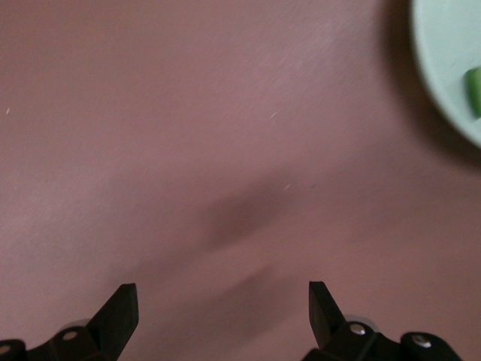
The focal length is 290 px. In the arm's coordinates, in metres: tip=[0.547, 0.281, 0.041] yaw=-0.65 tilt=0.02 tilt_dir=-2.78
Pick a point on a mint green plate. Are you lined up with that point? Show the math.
Mint green plate: pixel (446, 25)
Spot straight below the gripper: (227, 256)
Offset right in the picture ≈ 0.143 m
Offset up in the picture ≈ 0.153 m
Picture right, in the arm's axes = (cos(yaw), sin(yaw)) = (cos(-0.65), sin(-0.65)) = (0.796, -0.605)
Picture up, in the arm's axes = (-sin(yaw), cos(yaw)) = (0.605, 0.796)
Move = offset right * picture right + offset up * picture up = 0.143 * (0.796, -0.605) + 0.153 * (0.605, 0.796) = (0.206, 0.035) m
New position = tip + move = (0.547, 0.281) + (0.206, 0.035) = (0.753, 0.316) m
Distance to move = sqrt(0.206^2 + 0.035^2) = 0.209 m
Lined up (within 0.02 m)? 0.209 >= 0.02, so no
